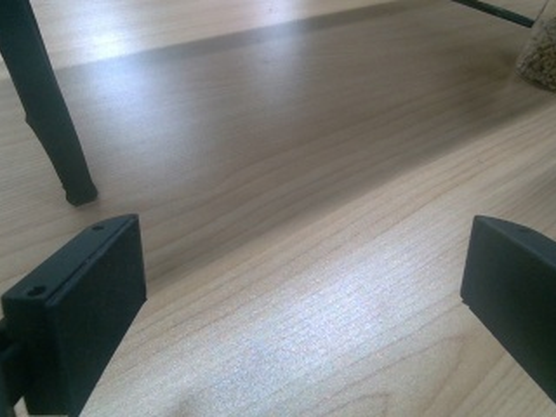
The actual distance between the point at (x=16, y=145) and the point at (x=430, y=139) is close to 246 mm.
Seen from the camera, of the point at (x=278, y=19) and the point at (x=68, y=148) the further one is the point at (x=278, y=19).
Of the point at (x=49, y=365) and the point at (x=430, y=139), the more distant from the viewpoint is the point at (x=430, y=139).
